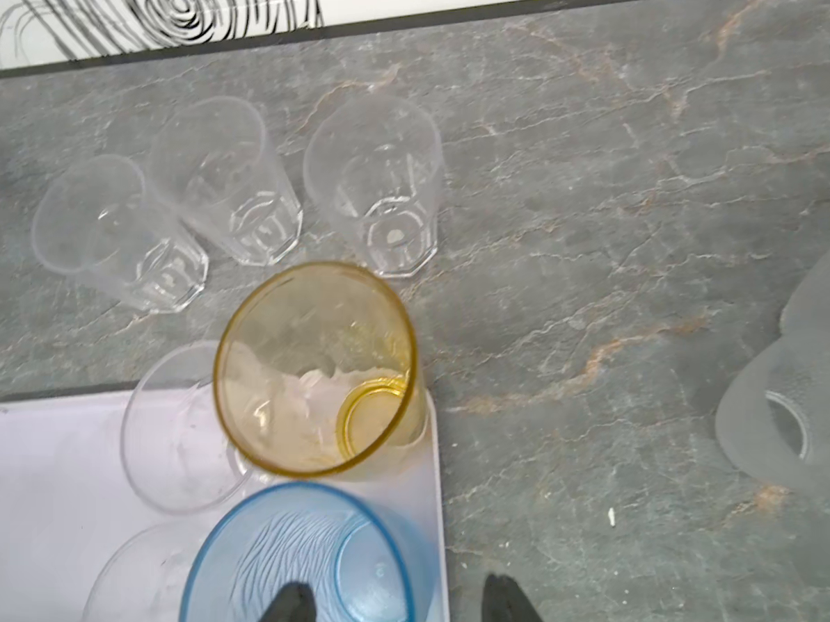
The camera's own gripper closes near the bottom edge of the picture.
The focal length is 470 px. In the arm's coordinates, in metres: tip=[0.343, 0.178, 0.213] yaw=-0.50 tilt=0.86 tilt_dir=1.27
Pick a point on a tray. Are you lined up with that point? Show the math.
Tray: pixel (32, 512)
Where the gripper would land if lowered vertically: (467, 551)
Gap right in the picture: about -0.311 m
Gap up in the picture: about 0.024 m
Picture right, in the arm's axes = (cos(yaw), sin(yaw)) = (cos(-0.50), sin(-0.50)) = (0.878, -0.479)
Picture up, in the arm's axes = (-sin(yaw), cos(yaw)) = (0.479, 0.878)
Move = gap right * picture right + gap up * picture up = -0.311 * (0.878, -0.479) + 0.024 * (0.479, 0.878) = (-0.262, 0.170) m
Target = tip + move = (0.343, 0.178) + (-0.262, 0.170) = (0.081, 0.348) m
Length of the move = sqrt((-0.262)^2 + 0.170^2) = 0.312 m
Lined up (within 0.02 m)? 0.312 >= 0.02, so no
